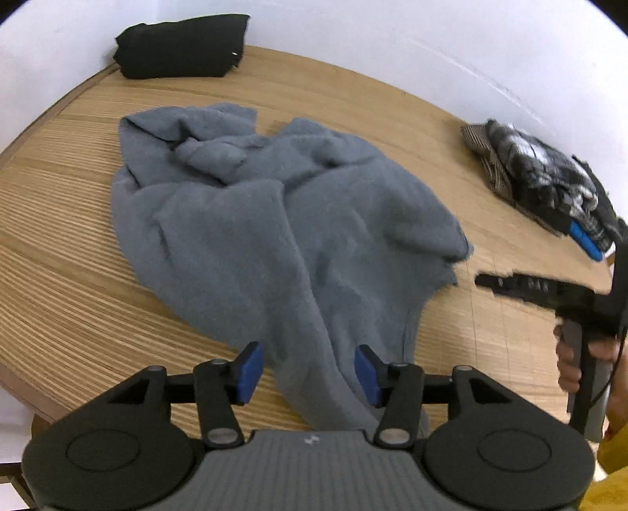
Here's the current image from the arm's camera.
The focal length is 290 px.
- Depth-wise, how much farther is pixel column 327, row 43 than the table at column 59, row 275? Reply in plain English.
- Subtracting the depth of the table at column 59, row 275 from that of pixel column 327, row 43 gives 14.1 in.
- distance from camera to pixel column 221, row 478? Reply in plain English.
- The depth of pixel column 221, row 478 is 1.8 in.
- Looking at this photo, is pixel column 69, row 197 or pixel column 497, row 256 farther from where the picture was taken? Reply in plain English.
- In this photo, of pixel column 69, row 197 and pixel column 497, row 256, the more distant one is pixel column 497, row 256.
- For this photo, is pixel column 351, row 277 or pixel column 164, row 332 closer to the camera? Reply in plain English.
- Out of pixel column 351, row 277 and pixel column 164, row 332, closest to the camera is pixel column 164, row 332.
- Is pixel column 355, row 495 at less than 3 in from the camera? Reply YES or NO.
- YES
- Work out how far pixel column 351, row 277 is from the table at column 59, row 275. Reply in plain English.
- The real-world distance between pixel column 351, row 277 and the table at column 59, row 275 is approximately 9.2 in.
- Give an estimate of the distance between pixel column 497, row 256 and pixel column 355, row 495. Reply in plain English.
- In the real scene, pixel column 497, row 256 and pixel column 355, row 495 are separated by 14.3 in, point to point.
